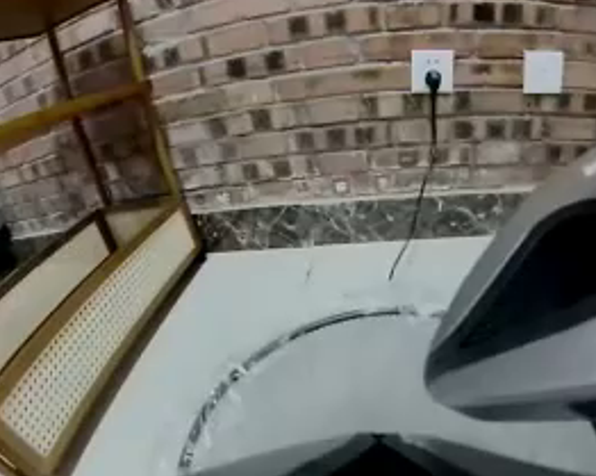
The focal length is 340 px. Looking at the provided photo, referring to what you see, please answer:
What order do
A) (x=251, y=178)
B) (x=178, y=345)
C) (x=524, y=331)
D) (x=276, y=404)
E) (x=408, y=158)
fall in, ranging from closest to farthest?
(x=524, y=331), (x=276, y=404), (x=178, y=345), (x=408, y=158), (x=251, y=178)

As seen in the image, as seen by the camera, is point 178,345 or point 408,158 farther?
point 408,158

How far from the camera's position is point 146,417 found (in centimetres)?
50.0

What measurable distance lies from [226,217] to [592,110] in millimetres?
904

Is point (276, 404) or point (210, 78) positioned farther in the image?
point (210, 78)

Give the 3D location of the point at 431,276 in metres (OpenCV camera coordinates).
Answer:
(0.273, 0.079, 0.668)

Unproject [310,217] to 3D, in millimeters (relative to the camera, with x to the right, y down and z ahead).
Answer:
(30, -50, 835)

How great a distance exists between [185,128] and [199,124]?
37mm

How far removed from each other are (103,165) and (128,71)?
264mm

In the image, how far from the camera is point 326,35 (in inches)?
25.45

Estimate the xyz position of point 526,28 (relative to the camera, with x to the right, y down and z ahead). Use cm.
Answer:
(43.3, -43.5, 53.9)

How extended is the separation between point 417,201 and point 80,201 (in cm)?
94.5

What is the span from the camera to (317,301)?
2.202ft

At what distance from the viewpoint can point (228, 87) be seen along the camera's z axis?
0.740m

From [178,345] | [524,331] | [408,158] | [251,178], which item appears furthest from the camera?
[251,178]

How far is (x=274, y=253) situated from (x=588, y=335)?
0.815m

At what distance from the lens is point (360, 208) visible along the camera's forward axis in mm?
797

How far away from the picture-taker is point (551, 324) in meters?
0.079

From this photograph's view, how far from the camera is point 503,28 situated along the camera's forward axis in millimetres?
552

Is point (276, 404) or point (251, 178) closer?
point (276, 404)

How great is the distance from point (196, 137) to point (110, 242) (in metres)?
0.385

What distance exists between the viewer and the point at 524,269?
10.3 cm

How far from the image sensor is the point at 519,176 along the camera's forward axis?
2.238 feet
